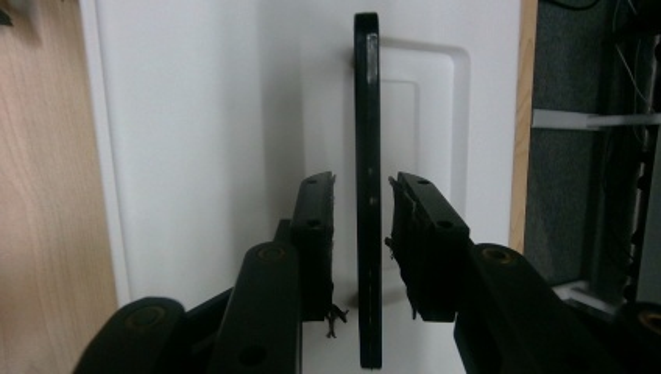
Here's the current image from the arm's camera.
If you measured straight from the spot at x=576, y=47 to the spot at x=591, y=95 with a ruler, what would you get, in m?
0.219 meters
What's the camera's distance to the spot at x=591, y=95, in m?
1.374 meters
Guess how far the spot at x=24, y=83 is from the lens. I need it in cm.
19.6 centimeters
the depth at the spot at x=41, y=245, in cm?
21.1 centimeters
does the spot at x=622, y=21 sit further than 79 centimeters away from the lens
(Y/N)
Y
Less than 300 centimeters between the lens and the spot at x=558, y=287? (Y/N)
Y
